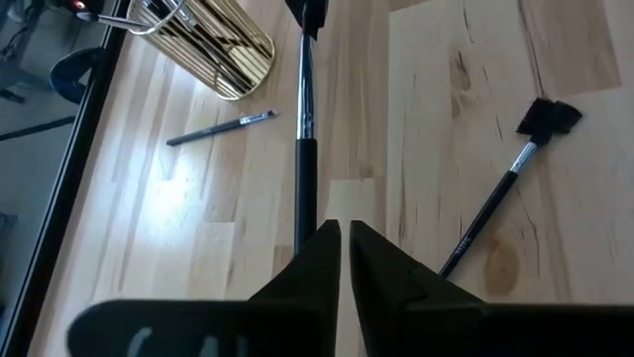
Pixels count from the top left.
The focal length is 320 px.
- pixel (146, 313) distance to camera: 3 cm.
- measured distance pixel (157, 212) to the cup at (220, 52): 17 cm.
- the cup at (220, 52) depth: 29 cm.
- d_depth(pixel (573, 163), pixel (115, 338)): 14 cm.
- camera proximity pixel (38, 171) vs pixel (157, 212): Pixel (157, 212).
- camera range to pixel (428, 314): 5 cm.
